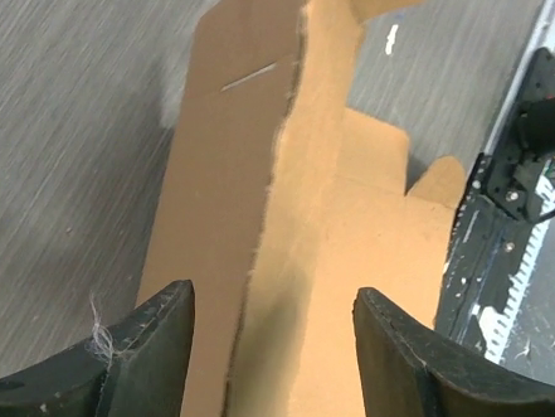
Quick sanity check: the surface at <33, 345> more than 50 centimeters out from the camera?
No.
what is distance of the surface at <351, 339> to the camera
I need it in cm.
Somewhere near 43.5 centimeters.
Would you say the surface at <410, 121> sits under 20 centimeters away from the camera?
No.
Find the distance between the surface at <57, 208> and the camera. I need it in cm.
It's 33.0 centimeters away.
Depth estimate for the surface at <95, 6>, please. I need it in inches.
Approximately 13.8 inches.
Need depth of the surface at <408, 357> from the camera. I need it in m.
The surface at <408, 357> sits about 0.087 meters away.
